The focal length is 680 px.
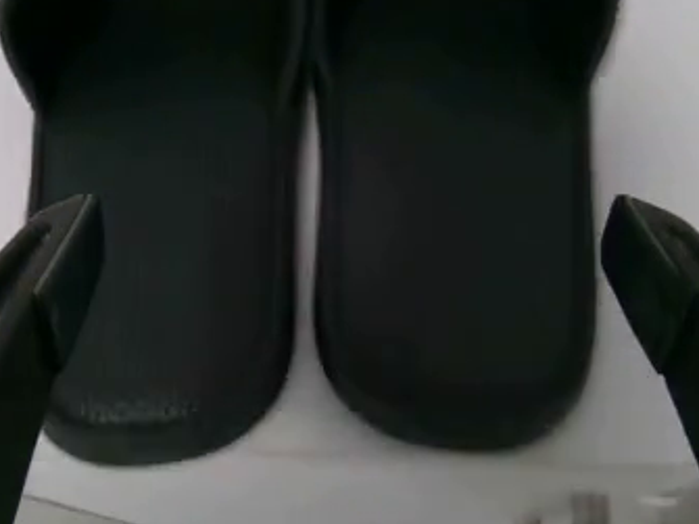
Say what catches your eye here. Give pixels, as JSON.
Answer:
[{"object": "black slippers", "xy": [451, 232]}]

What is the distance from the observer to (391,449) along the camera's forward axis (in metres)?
0.18

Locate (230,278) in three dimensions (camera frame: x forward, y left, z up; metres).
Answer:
(0.186, 0.033, -0.005)

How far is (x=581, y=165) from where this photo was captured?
19.8 cm

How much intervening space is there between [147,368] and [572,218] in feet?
0.40

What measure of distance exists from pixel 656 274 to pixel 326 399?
9.3cm

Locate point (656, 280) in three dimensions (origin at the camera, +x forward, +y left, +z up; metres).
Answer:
(0.112, -0.049, -0.003)

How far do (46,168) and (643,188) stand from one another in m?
0.18

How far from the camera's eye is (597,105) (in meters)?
0.22

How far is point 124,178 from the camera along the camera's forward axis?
19.7 cm

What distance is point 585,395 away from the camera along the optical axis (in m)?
0.17

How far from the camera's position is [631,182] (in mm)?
208

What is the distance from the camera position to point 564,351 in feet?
0.58

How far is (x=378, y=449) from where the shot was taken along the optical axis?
0.576ft

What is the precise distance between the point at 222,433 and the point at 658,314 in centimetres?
10.9
